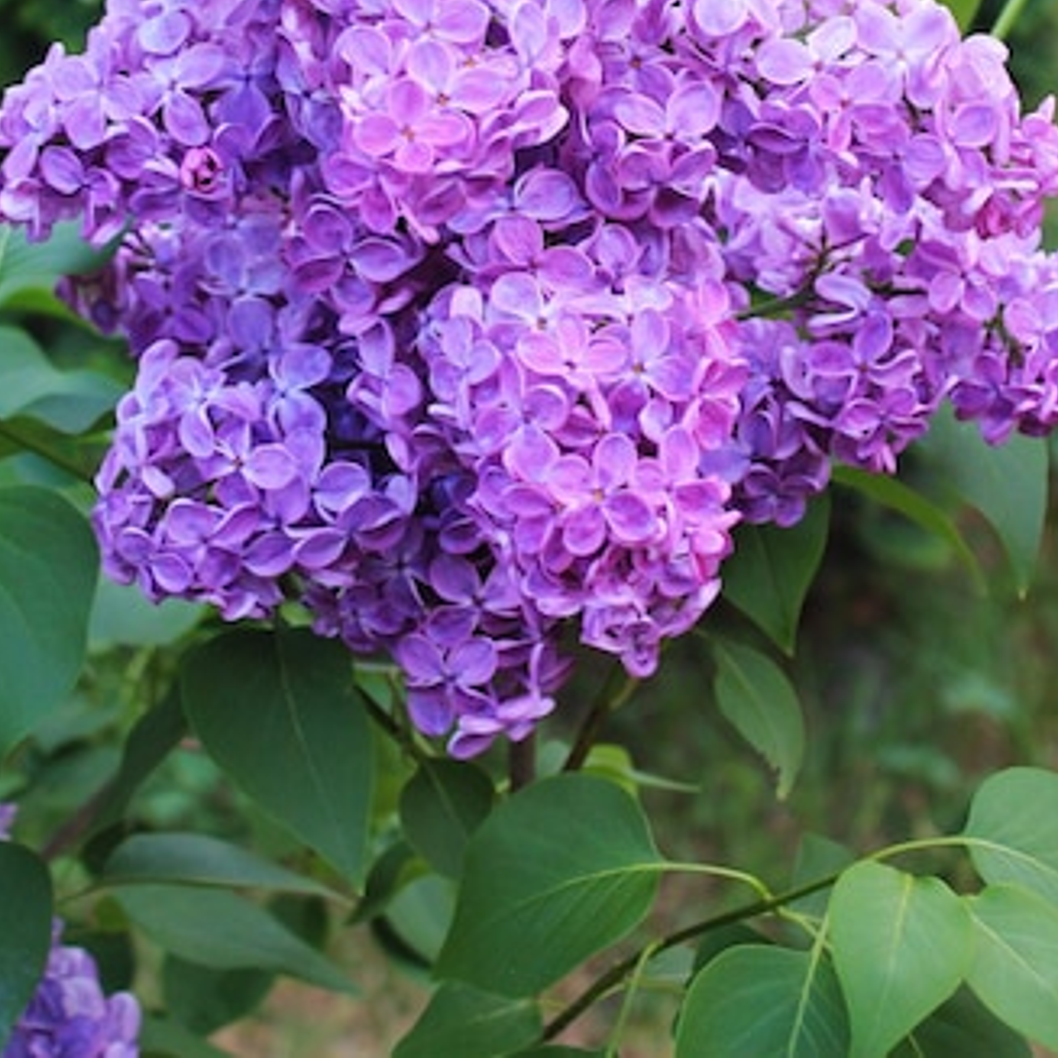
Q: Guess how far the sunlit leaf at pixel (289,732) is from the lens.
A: around 50.2 centimeters
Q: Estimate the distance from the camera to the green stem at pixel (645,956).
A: around 51.4 centimeters
